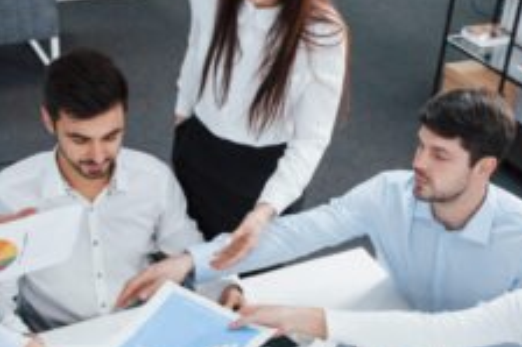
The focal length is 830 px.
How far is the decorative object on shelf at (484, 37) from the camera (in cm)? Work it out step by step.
Edges: (461, 38), (507, 34)
Physical size ≈ 23.2 cm
Size in pixels = √((507 − 461)² + (38 − 34)²) = 46 px
Depth = focal length × physical size ÷ size in pixels = 830 × 23.2 ÷ 46 = 418.6 cm
